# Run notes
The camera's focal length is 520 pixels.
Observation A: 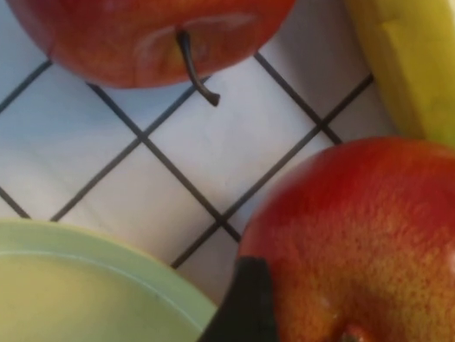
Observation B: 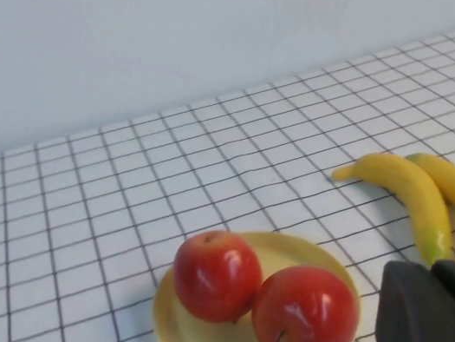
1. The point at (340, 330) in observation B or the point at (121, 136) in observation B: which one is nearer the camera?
The point at (340, 330) in observation B.
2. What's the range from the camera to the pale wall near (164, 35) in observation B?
73.9 cm.
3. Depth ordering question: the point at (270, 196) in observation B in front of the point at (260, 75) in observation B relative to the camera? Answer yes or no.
Yes.
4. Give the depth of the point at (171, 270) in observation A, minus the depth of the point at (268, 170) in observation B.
-47.7 cm.
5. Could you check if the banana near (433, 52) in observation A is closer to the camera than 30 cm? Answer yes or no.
Yes.
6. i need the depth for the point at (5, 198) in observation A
18.0 cm.
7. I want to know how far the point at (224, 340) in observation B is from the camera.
44.8 cm.
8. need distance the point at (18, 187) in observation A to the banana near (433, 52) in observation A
13.7 cm.
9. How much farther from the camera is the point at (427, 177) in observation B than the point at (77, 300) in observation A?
37.0 cm.
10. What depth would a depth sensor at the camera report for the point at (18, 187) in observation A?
18.0 cm.
